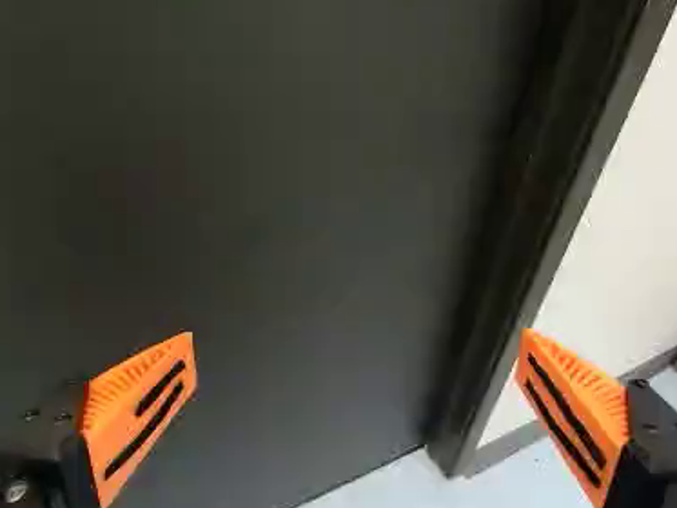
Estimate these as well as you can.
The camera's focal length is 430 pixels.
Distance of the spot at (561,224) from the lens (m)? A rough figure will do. 0.48
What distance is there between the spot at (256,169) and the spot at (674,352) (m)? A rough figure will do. 1.24
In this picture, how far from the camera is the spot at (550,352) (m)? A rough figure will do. 0.16
